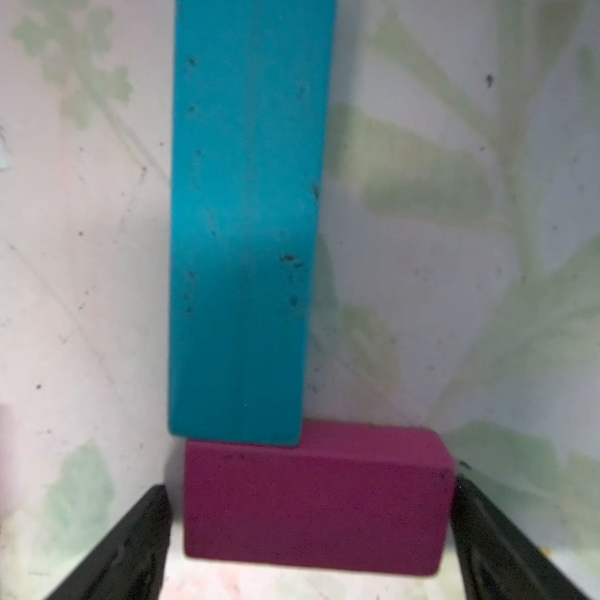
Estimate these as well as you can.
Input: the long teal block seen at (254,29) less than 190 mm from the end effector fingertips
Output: yes
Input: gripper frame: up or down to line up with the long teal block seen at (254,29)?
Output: Up.
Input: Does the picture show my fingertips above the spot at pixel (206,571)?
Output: Yes.
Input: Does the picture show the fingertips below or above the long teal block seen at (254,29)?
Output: Below.
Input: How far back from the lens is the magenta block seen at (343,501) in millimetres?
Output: 80 mm.
